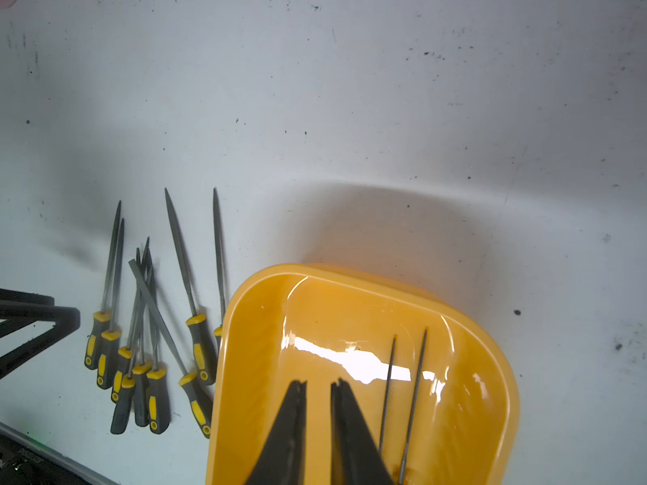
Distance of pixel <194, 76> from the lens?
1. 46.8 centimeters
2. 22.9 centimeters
2
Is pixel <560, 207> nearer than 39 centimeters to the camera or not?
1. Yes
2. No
1
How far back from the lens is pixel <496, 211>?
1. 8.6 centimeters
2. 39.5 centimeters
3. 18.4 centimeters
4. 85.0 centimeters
3
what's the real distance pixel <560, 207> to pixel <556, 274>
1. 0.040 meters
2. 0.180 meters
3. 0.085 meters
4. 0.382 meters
1
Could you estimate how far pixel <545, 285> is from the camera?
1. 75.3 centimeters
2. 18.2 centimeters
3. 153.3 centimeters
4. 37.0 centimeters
2
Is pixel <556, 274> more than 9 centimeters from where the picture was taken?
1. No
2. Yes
2
